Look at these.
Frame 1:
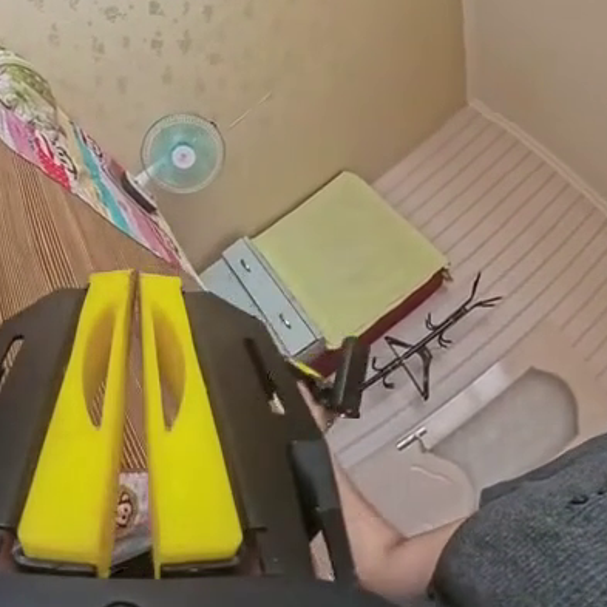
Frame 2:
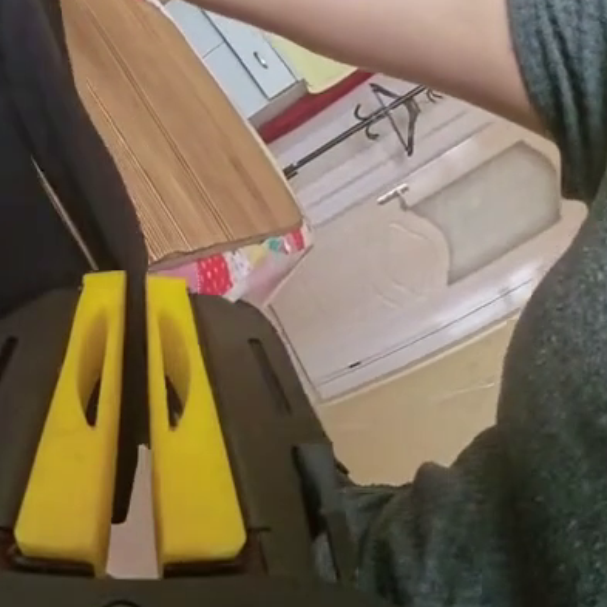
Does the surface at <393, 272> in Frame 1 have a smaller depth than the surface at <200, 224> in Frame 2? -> nope
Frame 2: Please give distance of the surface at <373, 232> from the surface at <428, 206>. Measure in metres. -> 0.49 m
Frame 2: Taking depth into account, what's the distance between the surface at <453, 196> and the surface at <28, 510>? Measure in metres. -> 3.65 m
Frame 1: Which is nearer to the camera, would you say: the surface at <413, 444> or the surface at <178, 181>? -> the surface at <178, 181>
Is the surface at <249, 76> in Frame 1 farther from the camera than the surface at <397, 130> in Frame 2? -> nope
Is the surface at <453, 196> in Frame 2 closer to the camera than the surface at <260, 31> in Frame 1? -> nope
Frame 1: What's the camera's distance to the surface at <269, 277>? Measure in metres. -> 3.45 m
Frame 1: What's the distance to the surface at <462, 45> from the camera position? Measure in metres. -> 3.62 m
